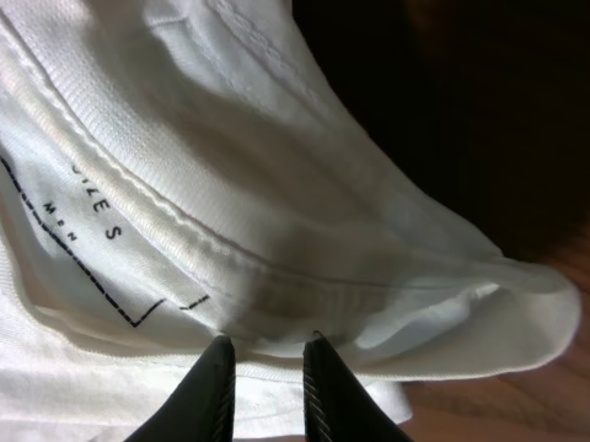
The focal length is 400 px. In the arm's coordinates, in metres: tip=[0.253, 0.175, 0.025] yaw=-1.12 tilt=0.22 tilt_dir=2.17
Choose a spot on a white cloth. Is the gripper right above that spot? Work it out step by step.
White cloth: at (146, 200)
Going straight down, the gripper lands at: (292, 283)
Offset right in the image ≈ -0.046 m
Offset up in the image ≈ 0.024 m
Image right, in the arm's axes = (cos(yaw), sin(yaw)) = (cos(-1.12), sin(-1.12)) = (0.436, -0.900)
Image up, in the arm's axes = (-sin(yaw), cos(yaw)) = (0.900, 0.436)
Move = offset right × image right + offset up × image up = -0.046 × (0.436, -0.900) + 0.024 × (0.900, 0.436) = (0.002, 0.052) m
New position = tip + move = (0.253, 0.175) + (0.002, 0.052) = (0.255, 0.227) m
Distance to move = √(0.002² + 0.052²) = 0.052 m
Lined up (within 0.02 m)? 0.052 ≥ 0.02, so no
